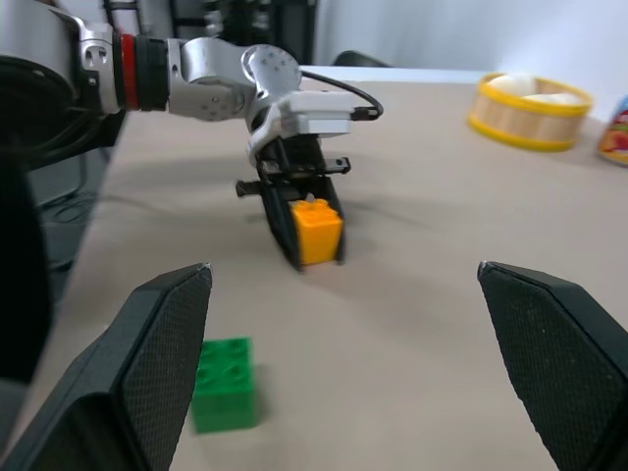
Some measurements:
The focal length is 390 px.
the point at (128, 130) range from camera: 461 mm.
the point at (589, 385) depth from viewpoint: 64 mm.
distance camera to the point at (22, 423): 188 mm.
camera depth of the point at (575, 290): 76 mm.
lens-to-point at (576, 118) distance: 523 mm.
